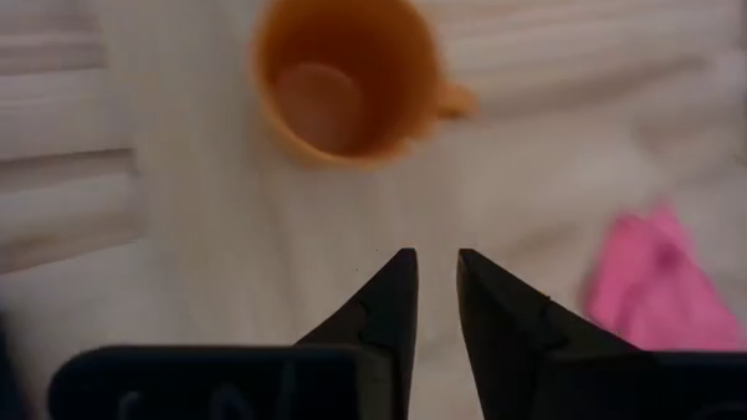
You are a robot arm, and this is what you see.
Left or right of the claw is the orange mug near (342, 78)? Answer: Left
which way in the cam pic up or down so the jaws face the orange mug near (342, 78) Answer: Up
